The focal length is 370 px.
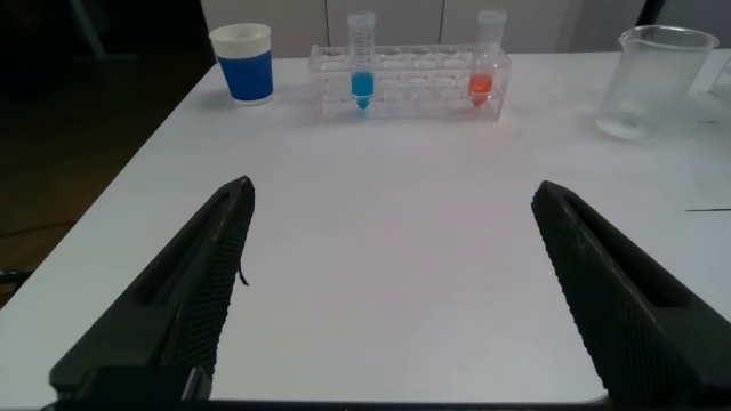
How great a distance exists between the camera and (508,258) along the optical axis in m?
0.29

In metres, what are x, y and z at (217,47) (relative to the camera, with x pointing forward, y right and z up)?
(0.464, -0.178, 0.198)

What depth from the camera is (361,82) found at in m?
0.44

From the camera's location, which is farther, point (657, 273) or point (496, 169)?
point (496, 169)

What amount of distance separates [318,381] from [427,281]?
0.350 feet

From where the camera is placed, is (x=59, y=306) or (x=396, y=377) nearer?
(x=396, y=377)

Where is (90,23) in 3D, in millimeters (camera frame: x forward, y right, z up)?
(2922, -2144, 1446)

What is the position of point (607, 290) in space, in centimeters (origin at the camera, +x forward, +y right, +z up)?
(8.3, 5.6, -2.0)

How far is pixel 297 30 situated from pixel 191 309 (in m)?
1.35

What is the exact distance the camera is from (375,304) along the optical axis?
26.5 centimetres

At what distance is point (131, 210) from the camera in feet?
1.14

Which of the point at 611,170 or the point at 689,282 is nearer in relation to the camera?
the point at 689,282

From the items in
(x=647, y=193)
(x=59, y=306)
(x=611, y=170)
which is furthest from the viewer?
(x=611, y=170)

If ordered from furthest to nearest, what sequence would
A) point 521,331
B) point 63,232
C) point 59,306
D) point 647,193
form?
point 63,232 → point 647,193 → point 59,306 → point 521,331

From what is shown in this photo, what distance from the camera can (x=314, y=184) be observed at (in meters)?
0.37

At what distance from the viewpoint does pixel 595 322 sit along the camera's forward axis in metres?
0.09

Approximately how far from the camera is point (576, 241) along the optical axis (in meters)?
0.10

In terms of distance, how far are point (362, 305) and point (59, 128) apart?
258.3 cm

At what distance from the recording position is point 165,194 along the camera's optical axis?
14.41 inches

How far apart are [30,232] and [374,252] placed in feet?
5.78

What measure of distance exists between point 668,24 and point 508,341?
1816 millimetres

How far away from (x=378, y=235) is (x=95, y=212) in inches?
10.59

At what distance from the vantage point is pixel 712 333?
67mm
